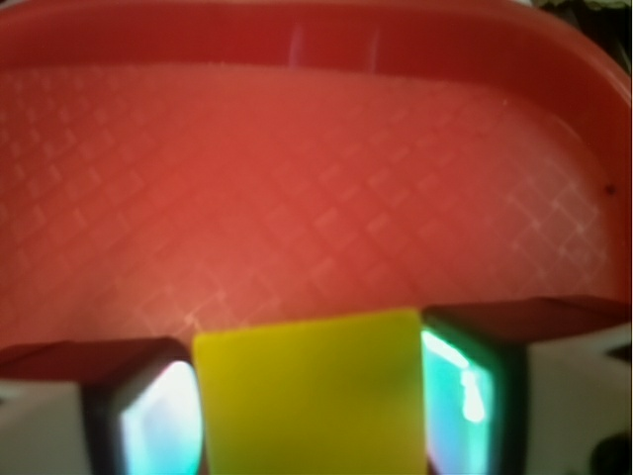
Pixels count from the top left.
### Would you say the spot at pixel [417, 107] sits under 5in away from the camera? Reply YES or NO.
YES

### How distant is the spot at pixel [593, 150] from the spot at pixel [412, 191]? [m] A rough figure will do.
0.05m

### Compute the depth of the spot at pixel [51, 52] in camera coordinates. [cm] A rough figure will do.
9cm

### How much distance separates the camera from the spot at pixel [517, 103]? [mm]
84mm

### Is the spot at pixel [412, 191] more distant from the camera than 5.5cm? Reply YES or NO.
YES

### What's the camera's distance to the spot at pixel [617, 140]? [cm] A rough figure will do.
7cm

